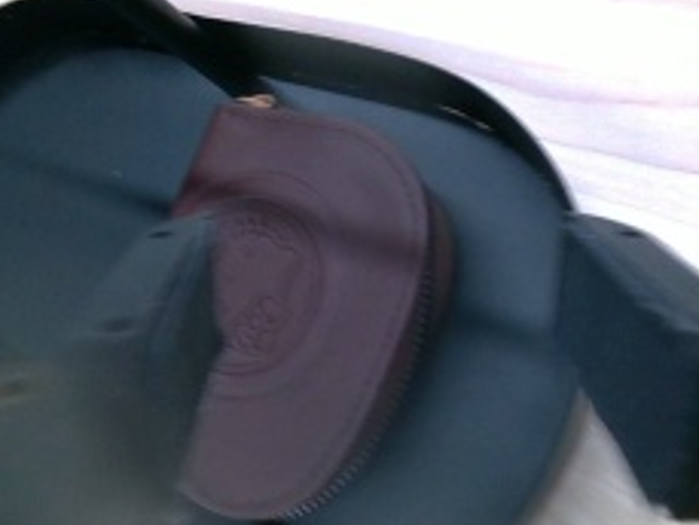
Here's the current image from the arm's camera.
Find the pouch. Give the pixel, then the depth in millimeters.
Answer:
column 318, row 300, 171 mm
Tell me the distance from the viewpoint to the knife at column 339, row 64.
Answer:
I don't see a knife.
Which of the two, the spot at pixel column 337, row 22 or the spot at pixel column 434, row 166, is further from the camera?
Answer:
The farther one is the spot at pixel column 337, row 22.
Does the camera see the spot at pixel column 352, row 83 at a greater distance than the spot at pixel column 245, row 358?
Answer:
yes
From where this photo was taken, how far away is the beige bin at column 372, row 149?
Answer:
I can't spot any beige bin.
